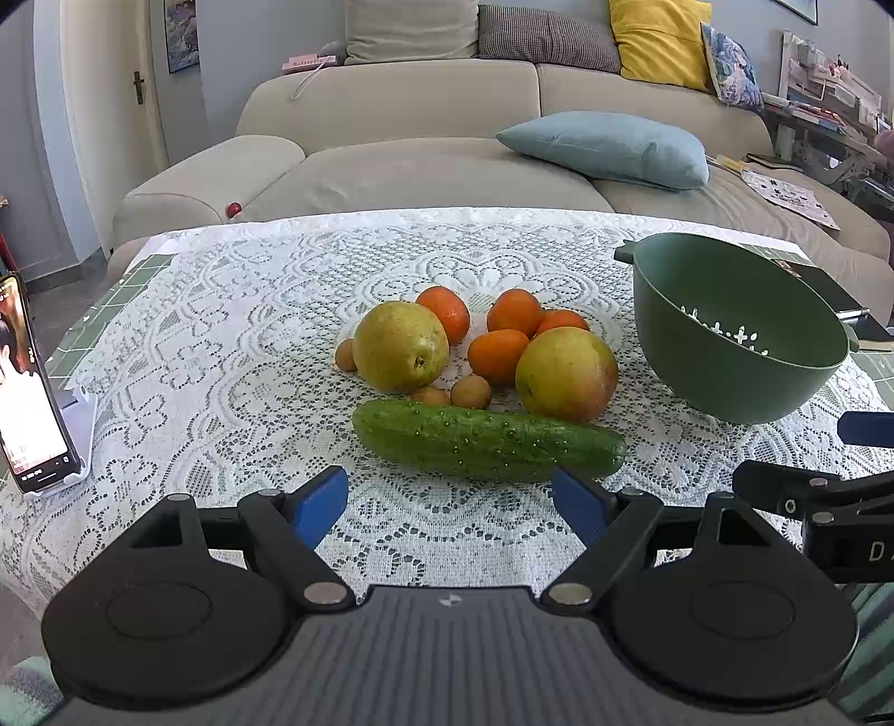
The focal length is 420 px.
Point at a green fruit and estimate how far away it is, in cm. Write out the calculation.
Location: (445, 439)
Opposite edges: (355, 429), (623, 460)
Apparent span = √((623 − 355)² + (460 − 429)²) = 270 px
Physical span ≈ 15.4 cm
Distance = focal length × physical span ÷ apparent span = 420 × 15.4 ÷ 270 = 24.0 cm
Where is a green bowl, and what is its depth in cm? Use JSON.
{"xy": [733, 288], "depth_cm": 32.9}
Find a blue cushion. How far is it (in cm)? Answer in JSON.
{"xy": [619, 147], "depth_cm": 68.7}
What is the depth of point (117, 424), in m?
0.26
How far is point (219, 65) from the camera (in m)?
1.07
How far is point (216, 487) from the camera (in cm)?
22.9
